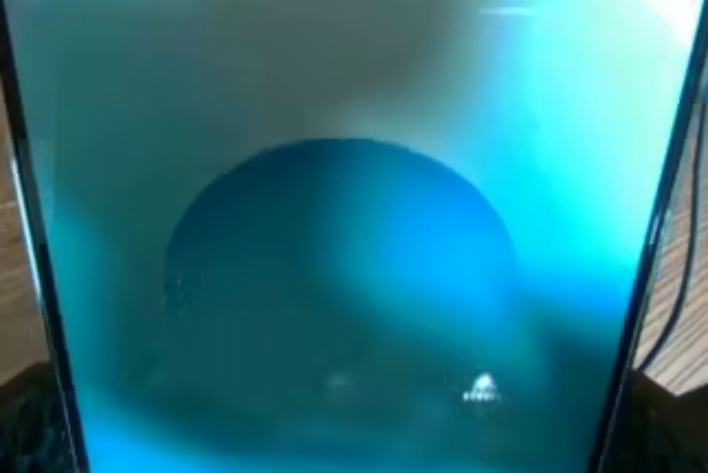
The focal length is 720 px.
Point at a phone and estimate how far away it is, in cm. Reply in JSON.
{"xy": [350, 67], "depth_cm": 7.0}
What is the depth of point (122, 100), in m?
0.072
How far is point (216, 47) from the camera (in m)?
0.070
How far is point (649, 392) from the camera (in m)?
0.084
